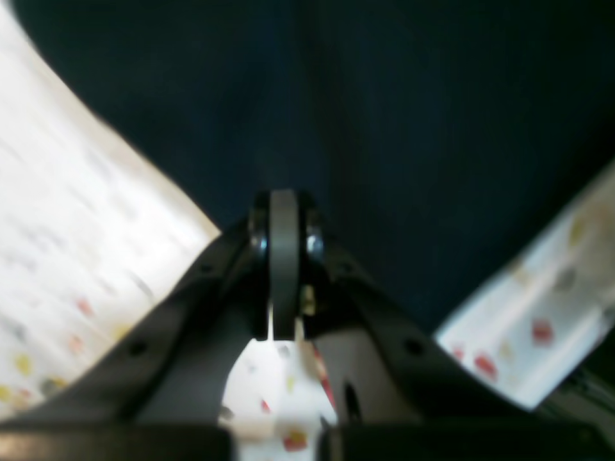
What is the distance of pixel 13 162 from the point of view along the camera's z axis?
0.602ft

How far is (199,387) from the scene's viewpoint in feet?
0.23

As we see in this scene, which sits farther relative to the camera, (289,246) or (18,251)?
(18,251)

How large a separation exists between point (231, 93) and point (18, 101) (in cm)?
12.3

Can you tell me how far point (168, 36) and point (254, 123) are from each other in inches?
2.45

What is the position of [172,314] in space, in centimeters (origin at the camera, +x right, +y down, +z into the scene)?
(-2.8, 1.7, 6.9)

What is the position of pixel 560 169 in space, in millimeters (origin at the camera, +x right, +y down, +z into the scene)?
(117, -28, 171)

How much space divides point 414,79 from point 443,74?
0.53 inches

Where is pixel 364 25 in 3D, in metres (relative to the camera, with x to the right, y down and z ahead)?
(0.027, -0.099, 0.171)

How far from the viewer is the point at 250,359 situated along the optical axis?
0.17m

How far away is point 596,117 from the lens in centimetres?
16.9

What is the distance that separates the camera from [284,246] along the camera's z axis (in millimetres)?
95

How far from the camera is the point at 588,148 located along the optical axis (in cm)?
17.0

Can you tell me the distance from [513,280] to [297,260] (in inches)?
5.12

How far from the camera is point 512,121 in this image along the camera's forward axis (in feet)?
0.56

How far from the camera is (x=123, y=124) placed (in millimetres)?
175

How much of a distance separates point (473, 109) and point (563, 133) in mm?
42

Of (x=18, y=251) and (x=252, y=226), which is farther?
(x=18, y=251)

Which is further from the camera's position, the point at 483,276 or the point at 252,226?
the point at 483,276

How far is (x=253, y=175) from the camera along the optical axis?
176 millimetres

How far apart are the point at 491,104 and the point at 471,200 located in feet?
0.15
